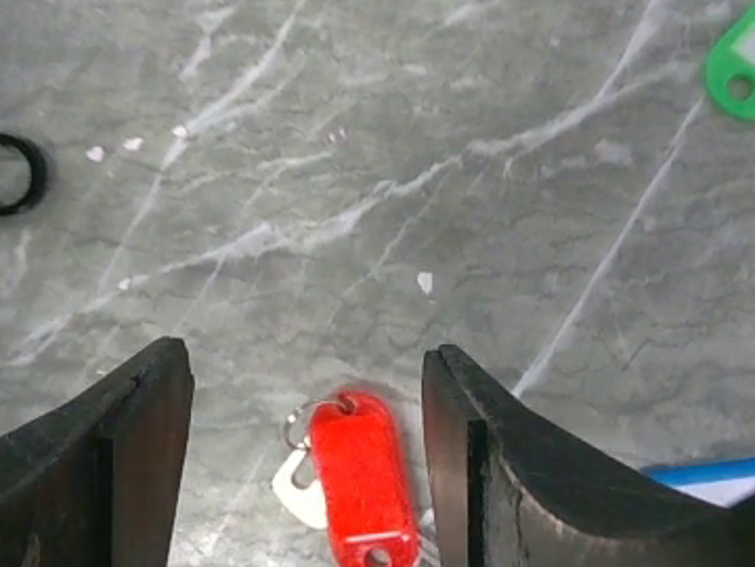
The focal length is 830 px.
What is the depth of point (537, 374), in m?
0.20
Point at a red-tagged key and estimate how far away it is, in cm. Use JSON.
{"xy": [355, 437], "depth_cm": 20.3}
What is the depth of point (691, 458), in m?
0.20
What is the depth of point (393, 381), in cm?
20.7
